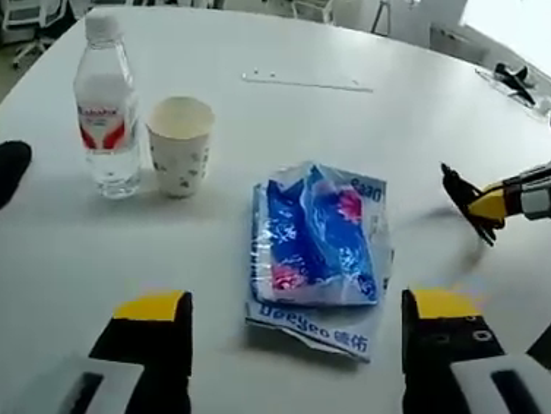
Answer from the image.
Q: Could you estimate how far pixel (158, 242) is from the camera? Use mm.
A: approx. 265 millimeters
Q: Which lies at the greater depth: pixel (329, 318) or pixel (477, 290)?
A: pixel (477, 290)
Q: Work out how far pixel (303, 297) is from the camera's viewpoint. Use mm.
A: approx. 227 millimeters
